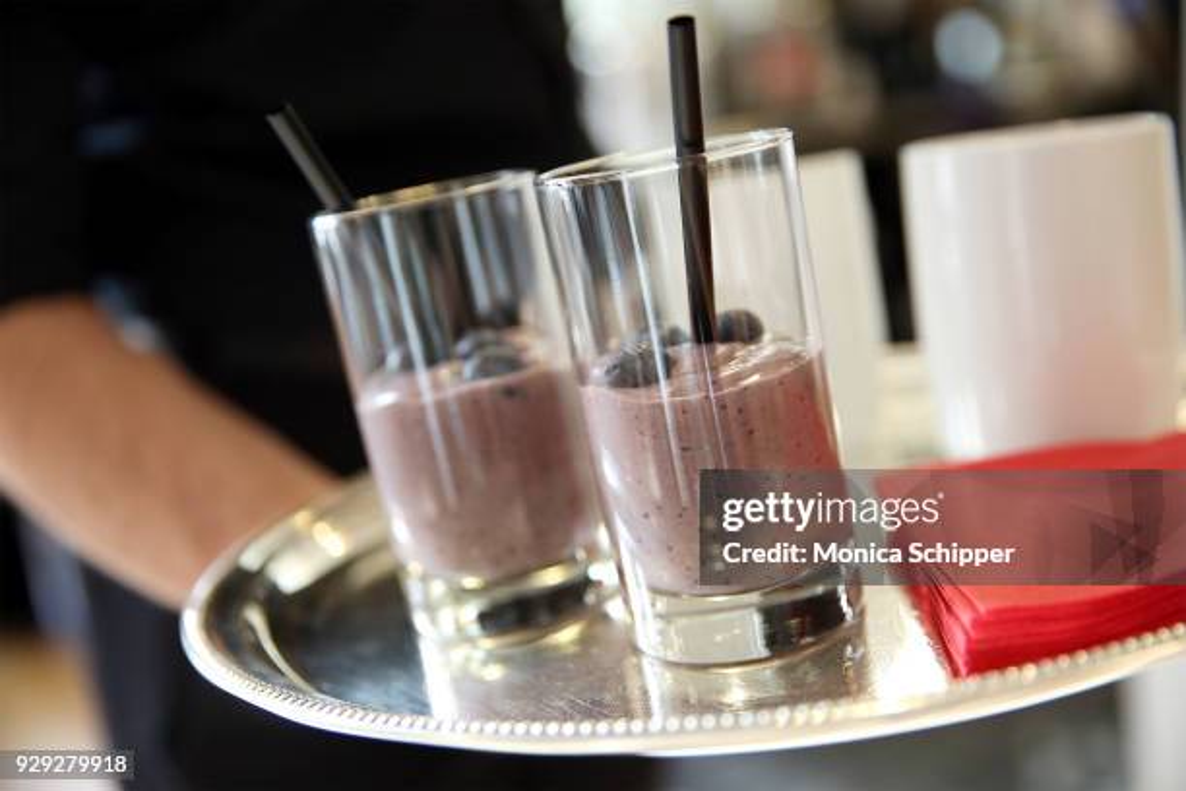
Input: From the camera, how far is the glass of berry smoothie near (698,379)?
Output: about 47.8 centimeters
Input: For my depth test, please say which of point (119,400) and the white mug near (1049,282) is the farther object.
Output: point (119,400)
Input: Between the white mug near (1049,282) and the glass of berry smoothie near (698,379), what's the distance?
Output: about 14.5 centimeters
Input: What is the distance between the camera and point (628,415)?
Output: about 48.8 centimeters
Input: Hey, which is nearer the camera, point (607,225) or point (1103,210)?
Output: point (607,225)
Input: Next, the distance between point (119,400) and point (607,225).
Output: about 25.2 centimeters
